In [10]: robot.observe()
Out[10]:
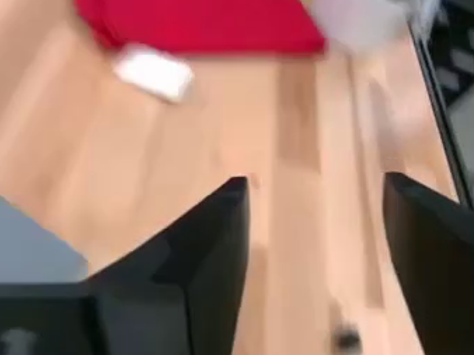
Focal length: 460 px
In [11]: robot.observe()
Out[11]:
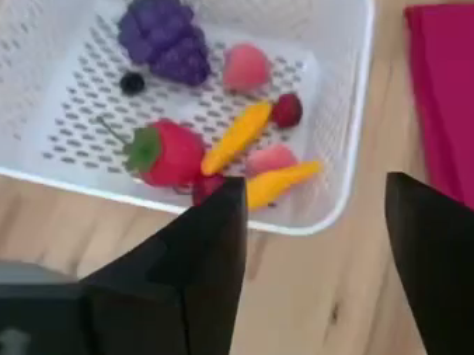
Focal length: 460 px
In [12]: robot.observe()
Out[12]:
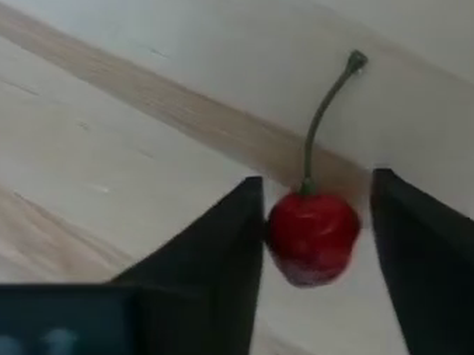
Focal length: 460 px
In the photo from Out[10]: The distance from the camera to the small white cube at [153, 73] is 349 millimetres.
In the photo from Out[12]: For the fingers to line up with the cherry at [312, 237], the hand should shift 2 millimetres left.
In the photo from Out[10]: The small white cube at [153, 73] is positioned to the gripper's left.
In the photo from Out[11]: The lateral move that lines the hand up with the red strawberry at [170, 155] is 68 millimetres left.
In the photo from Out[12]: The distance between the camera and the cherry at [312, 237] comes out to 93 millimetres.
